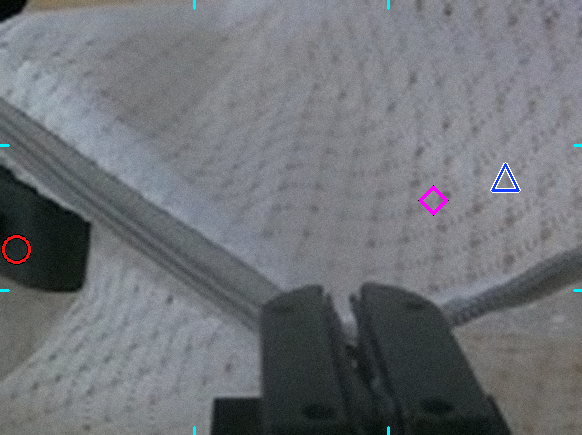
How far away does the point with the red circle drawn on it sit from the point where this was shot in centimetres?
15.1 cm
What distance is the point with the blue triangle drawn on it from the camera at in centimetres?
18.0 cm
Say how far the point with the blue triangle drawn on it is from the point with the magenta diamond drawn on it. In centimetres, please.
1.7 cm
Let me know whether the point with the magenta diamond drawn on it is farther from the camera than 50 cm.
No
